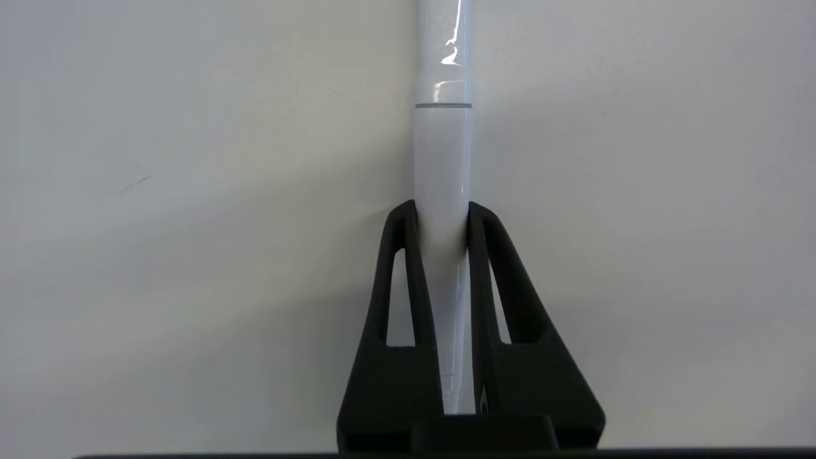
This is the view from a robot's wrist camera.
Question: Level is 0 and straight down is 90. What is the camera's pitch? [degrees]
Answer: 78

